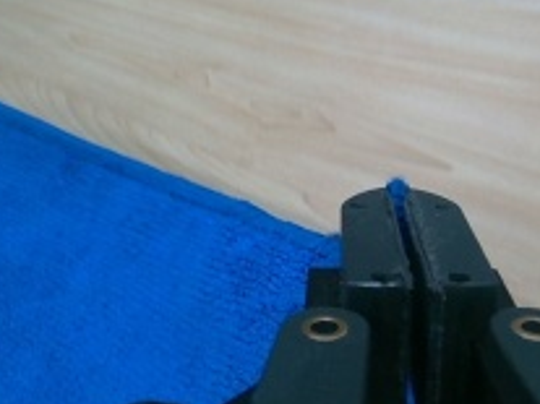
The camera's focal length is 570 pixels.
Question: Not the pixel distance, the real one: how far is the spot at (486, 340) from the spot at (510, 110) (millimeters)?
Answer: My estimate is 259mm.

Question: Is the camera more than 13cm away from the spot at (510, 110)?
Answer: yes

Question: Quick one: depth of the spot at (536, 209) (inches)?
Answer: 9.7in from the camera.

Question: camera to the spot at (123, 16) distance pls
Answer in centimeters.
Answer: Close to 46.7cm.

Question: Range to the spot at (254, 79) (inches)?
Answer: Its depth is about 14.4in.

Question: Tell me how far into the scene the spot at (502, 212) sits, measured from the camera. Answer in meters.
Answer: Close to 0.249m.

